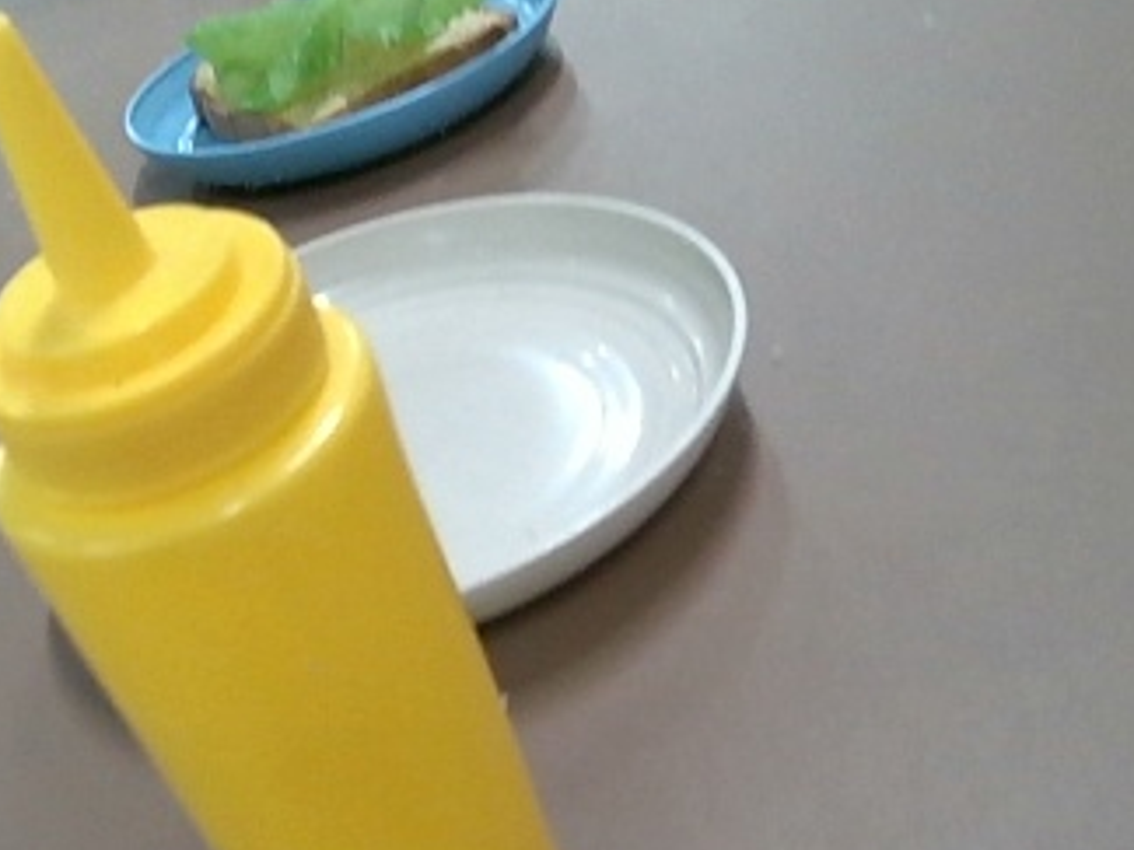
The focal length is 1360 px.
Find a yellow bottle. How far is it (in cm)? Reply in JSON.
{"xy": [204, 494], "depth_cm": 13.8}
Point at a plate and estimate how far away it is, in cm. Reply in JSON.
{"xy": [554, 337], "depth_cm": 39.3}
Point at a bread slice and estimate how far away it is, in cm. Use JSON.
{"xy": [477, 29], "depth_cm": 56.8}
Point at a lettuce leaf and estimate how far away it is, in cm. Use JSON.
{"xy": [323, 40], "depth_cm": 55.7}
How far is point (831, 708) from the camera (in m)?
0.270
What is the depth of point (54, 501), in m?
0.143
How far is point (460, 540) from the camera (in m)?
0.336
